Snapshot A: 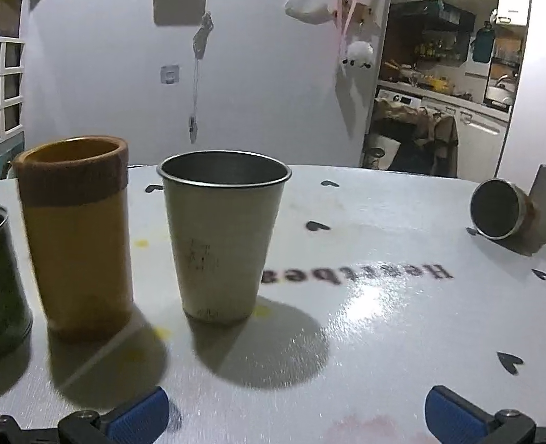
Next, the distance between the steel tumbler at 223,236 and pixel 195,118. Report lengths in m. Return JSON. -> {"answer_m": 0.98}
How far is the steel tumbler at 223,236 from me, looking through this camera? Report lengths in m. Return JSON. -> {"answer_m": 0.22}
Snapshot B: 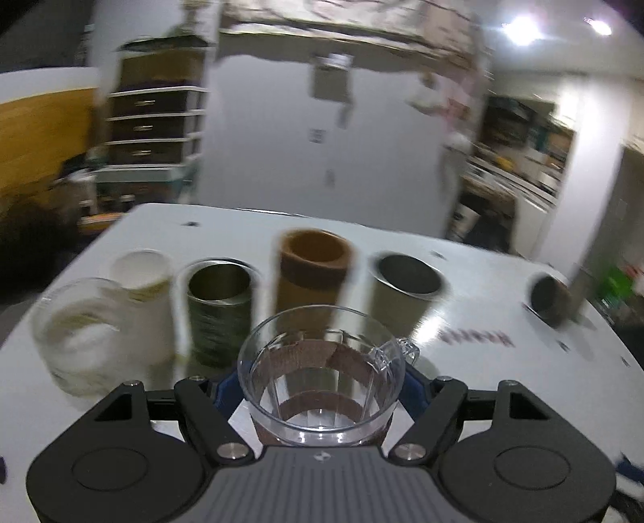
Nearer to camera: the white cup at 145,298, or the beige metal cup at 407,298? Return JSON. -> {"answer": "white cup"}
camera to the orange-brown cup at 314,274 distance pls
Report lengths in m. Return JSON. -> {"answer_m": 0.23}
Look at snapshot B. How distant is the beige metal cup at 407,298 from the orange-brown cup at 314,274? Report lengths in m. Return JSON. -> {"answer_m": 0.08}
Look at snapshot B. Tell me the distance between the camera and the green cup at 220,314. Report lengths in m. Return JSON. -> {"answer_m": 0.23}
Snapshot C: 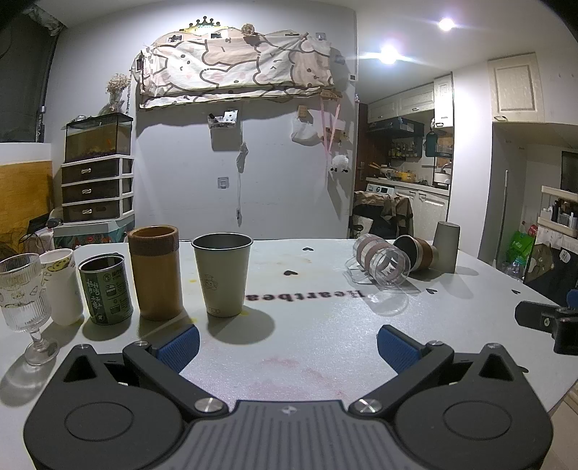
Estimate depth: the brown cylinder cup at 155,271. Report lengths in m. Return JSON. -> {"answer_m": 0.31}
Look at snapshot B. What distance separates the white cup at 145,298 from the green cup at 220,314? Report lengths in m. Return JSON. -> {"answer_m": 0.06}
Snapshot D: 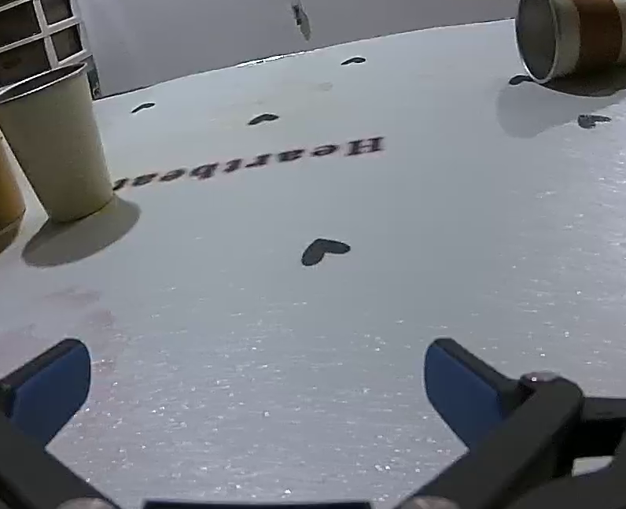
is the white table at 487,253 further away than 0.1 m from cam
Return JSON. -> {"answer": true}
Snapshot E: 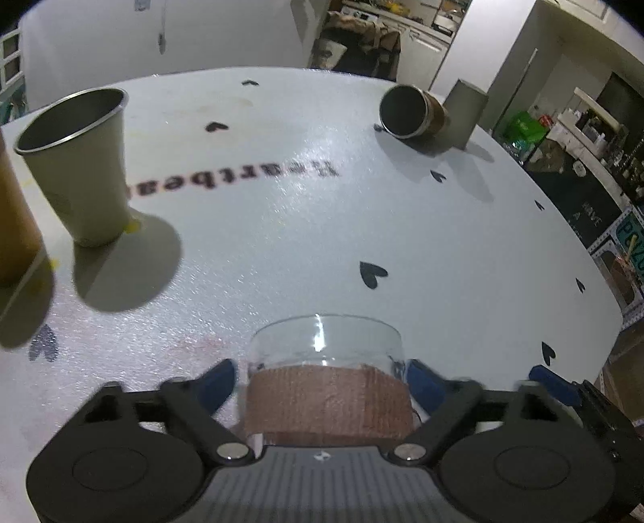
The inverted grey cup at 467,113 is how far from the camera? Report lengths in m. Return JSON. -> {"answer_m": 0.36}
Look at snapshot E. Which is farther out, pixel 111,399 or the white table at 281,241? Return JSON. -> {"answer": "white table at 281,241"}
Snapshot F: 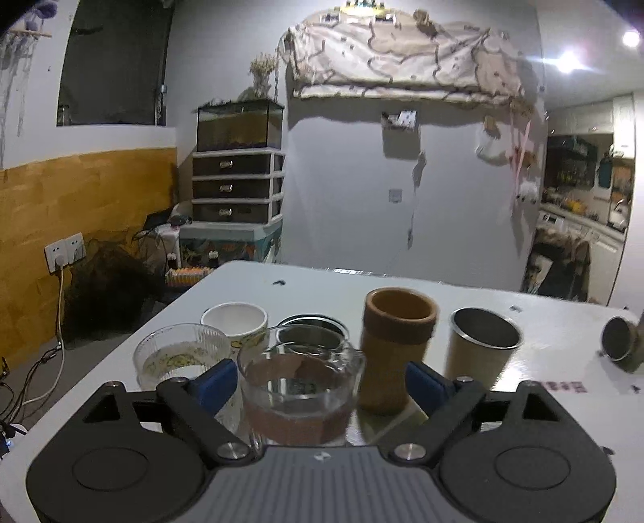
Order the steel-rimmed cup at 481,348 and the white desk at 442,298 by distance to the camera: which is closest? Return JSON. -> {"answer": "steel-rimmed cup"}
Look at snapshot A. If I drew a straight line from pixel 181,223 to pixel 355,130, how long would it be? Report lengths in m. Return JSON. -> {"answer_m": 1.12}
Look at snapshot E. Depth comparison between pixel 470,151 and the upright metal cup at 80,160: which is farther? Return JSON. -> {"answer": "pixel 470,151"}
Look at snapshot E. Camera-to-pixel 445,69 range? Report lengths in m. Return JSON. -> {"answer_m": 1.37}
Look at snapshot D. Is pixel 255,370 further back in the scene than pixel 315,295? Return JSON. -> {"answer": false}
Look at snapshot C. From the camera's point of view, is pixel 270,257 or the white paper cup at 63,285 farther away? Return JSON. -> {"answer": "pixel 270,257"}
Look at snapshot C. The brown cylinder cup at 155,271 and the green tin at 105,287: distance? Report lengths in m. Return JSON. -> {"answer_m": 0.07}
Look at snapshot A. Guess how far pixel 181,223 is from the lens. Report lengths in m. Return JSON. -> {"answer_m": 0.22}
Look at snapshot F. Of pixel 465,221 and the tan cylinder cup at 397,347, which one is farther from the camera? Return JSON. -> {"answer": "pixel 465,221"}
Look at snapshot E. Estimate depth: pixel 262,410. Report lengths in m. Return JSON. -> {"answer_m": 0.10}
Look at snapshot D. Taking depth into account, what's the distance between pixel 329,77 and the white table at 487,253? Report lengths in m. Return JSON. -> {"answer_m": 0.36}
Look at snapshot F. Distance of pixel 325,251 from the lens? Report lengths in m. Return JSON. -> {"answer_m": 1.25}
